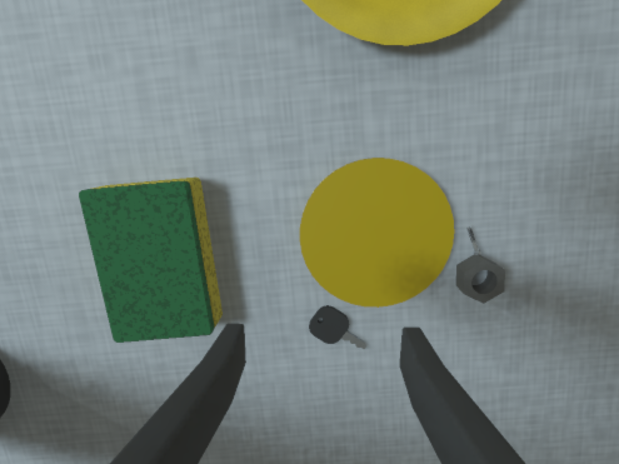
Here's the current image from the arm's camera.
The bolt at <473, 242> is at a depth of 0.220 m.
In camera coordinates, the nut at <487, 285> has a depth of 0.224 m.
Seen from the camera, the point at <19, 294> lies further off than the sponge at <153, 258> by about 0.037 m.
